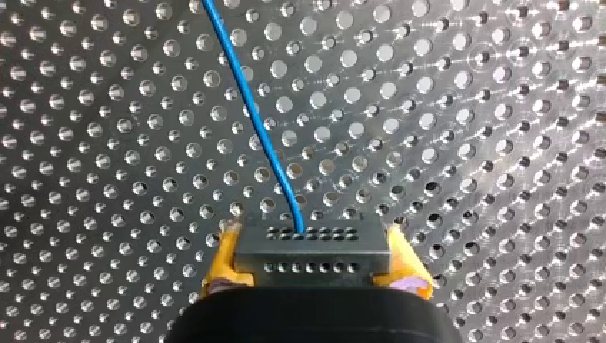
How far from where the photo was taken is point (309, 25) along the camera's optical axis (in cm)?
23.7

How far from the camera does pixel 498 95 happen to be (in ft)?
0.78

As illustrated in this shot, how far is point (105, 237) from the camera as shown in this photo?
0.29 meters

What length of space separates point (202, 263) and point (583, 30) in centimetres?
25.8

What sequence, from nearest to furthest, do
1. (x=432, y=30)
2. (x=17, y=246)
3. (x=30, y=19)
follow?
1. (x=432, y=30)
2. (x=30, y=19)
3. (x=17, y=246)

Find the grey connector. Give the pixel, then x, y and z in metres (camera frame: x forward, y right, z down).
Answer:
(315,247), at (0.115, 0.003, 0.017)

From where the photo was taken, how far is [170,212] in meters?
0.28

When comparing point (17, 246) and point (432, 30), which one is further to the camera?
point (17, 246)

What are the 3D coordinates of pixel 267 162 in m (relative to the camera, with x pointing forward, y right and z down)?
(0.261, -0.022, -0.013)

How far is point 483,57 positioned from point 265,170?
139 millimetres

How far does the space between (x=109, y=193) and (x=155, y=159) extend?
0.136ft

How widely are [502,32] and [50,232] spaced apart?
0.996 ft

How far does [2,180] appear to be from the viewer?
0.931 feet

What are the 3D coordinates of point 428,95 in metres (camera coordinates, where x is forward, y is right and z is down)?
(0.240, 0.069, -0.049)

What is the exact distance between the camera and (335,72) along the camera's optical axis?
24.2 centimetres

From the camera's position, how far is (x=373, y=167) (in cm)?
25.5

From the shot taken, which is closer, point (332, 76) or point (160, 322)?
point (332, 76)

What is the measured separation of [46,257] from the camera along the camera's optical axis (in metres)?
0.30

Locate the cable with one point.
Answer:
(250, 107)
